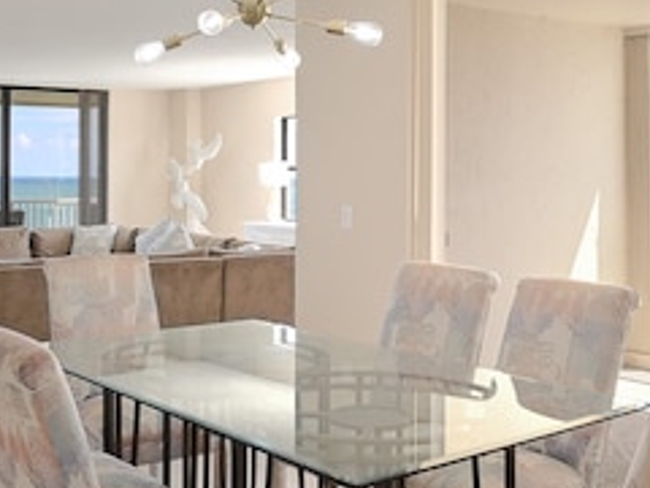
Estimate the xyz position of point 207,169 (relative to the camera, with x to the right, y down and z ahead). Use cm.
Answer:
(-133, -85, 1048)

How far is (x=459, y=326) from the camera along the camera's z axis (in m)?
3.25

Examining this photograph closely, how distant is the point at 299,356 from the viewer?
119 inches

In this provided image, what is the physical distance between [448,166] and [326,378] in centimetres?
201

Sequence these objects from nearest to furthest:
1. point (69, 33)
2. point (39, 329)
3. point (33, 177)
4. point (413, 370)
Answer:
point (413, 370) → point (39, 329) → point (69, 33) → point (33, 177)

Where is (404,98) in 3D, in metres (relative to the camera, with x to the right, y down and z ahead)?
(0.36, -0.66, 4.24)

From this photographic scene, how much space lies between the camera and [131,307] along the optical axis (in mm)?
3624

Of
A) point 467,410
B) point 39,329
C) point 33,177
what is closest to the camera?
point 467,410

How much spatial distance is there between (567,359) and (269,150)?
22.8ft

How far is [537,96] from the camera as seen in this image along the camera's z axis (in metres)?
5.14

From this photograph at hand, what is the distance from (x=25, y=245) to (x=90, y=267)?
4.95 meters

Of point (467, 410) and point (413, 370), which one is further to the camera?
point (413, 370)

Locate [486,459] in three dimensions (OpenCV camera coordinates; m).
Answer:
(0.46, 0.61, 2.78)

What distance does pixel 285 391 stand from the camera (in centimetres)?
257

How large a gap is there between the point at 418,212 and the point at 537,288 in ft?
3.92

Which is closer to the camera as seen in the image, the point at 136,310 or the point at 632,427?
the point at 136,310

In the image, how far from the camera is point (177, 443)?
331 cm

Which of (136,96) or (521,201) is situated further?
(136,96)

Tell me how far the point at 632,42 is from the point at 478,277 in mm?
2388

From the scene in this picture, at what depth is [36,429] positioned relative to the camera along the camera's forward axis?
1775 millimetres

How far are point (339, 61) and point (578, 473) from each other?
243 cm

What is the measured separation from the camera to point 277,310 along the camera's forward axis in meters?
6.36

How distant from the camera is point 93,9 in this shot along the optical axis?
562 cm
